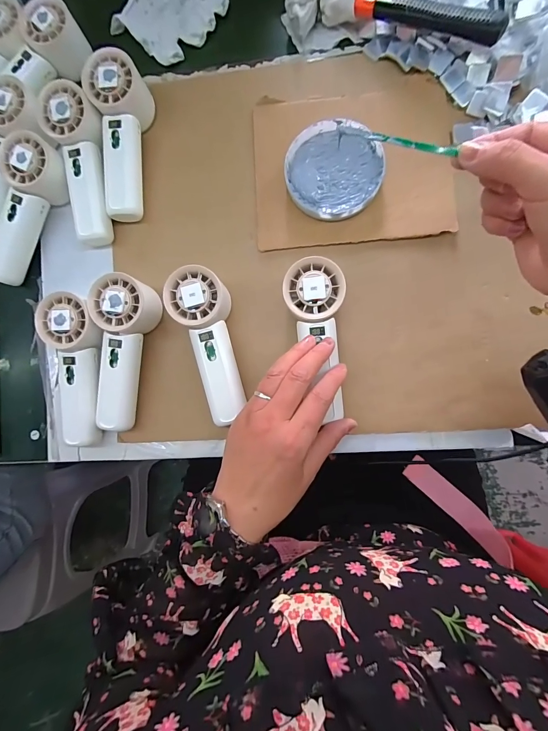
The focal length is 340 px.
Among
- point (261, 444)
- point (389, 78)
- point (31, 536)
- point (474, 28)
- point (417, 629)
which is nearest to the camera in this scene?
point (417, 629)

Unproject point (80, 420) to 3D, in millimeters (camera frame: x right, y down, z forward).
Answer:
(-201, 57, 350)

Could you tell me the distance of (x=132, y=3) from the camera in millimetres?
412

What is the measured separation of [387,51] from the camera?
0.363m

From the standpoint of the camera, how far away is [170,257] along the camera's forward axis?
0.368 metres

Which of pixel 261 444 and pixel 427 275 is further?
pixel 427 275

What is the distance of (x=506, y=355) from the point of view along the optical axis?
33.2 centimetres

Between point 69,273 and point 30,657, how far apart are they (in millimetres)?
1693

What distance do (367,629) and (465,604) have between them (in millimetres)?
64

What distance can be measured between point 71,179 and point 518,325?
19.18 inches

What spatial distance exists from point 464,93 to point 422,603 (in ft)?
1.538

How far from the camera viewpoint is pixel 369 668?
0.552ft

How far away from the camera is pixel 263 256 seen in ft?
1.208

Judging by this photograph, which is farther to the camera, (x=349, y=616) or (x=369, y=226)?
(x=369, y=226)

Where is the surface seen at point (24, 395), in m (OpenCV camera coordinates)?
(-0.292, 0.035, 0.395)

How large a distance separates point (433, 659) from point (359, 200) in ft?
1.234

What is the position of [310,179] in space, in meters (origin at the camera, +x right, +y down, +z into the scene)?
(0.040, -0.201, 0.364)

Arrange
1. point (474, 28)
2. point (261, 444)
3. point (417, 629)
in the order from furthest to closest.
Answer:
point (474, 28)
point (261, 444)
point (417, 629)

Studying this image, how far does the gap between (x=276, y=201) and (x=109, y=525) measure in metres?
1.258

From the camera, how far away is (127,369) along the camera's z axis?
346 mm

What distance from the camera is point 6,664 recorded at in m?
1.246

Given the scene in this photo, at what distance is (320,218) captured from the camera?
354 millimetres

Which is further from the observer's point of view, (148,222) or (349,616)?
(148,222)
